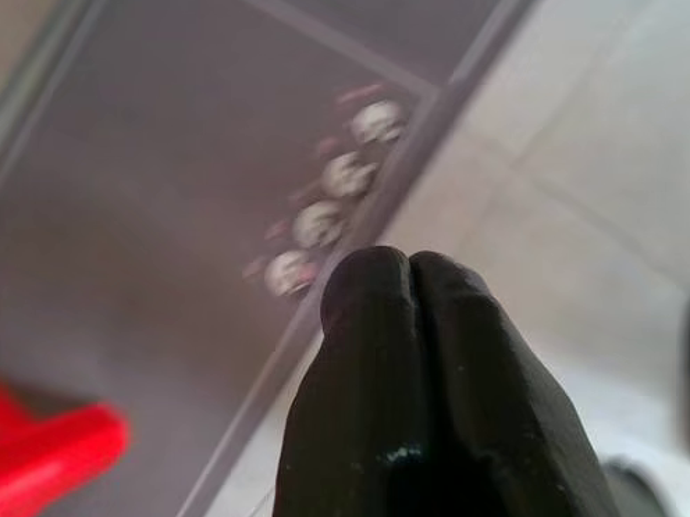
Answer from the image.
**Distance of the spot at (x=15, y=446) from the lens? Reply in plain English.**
I'd estimate 0.549 m.

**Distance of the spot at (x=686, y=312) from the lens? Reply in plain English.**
I'd estimate 0.575 m.

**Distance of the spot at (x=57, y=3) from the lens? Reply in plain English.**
I'd estimate 0.669 m.

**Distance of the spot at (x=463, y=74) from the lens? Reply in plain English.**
I'd estimate 0.602 m.

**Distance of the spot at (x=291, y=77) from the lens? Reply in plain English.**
I'd estimate 0.623 m.

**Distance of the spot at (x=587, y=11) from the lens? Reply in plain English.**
I'd estimate 0.586 m.

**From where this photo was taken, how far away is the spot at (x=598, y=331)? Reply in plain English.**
It's roughly 0.586 m from the lens.

